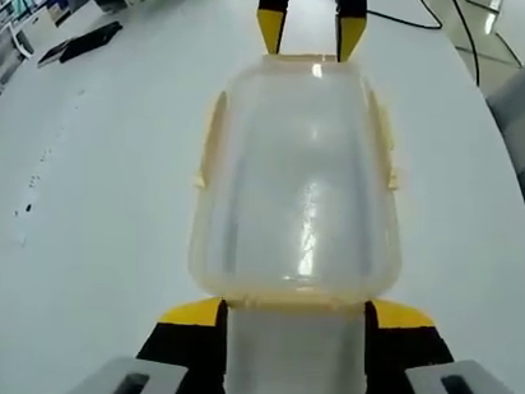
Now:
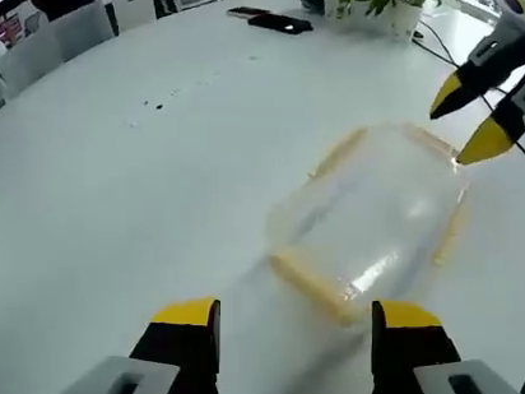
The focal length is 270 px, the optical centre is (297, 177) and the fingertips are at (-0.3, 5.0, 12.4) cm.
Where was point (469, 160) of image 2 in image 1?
[347, 54]
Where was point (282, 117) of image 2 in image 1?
[139, 133]
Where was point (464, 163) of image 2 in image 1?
[345, 60]
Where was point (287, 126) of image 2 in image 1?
[149, 140]
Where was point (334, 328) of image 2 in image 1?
[340, 317]
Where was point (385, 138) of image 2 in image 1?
[251, 86]
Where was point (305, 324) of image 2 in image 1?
[306, 333]
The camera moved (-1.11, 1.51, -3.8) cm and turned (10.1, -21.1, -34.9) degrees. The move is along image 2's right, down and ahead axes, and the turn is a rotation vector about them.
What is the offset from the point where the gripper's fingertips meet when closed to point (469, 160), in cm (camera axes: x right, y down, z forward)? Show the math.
In image 1: (347, 54)
Lens distortion: too large to triangulate
Depth ≈ 17.8 cm
Right of the camera ≈ 13.3 cm
Down from the camera ≈ -1.4 cm
Offset = (right, down, depth) − fingertips = (13.3, -1.4, 17.8) − (-0.3, 5.0, 12.4) = (13.6, -6.4, 5.4) cm
Would closing now pinch that exact spot? no
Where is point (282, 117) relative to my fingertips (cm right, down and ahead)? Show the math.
In image 1: (139, 133)
Lens distortion: too large to triangulate
Depth ≈ 35.3 cm
Right of the camera ≈ -2.1 cm
Down from the camera ≈ -8.0 cm
Offset = (right, down, depth) − fingertips = (-2.1, -8.0, 35.3) − (-0.3, 5.0, 12.4) = (-1.8, -13.0, 22.9) cm
Would closing now pinch that exact spot? no
